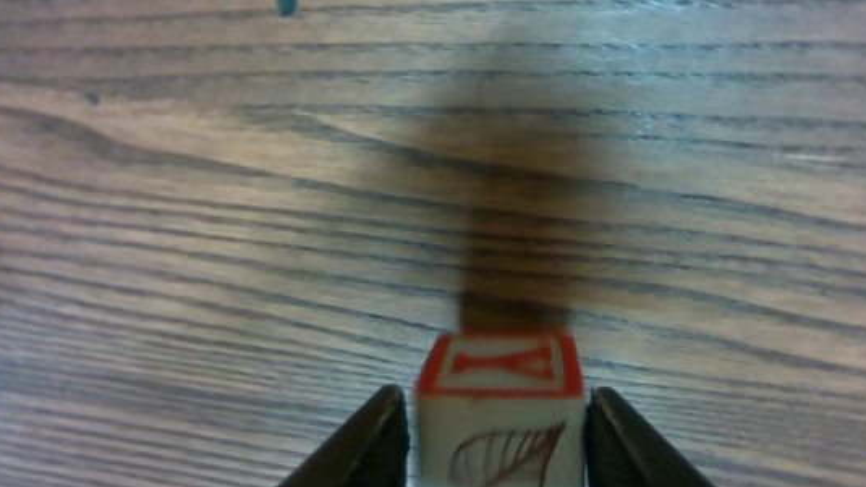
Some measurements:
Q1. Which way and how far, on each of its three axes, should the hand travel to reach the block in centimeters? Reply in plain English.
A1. Travel 0 cm to the right, 1 cm up and 0 cm back.

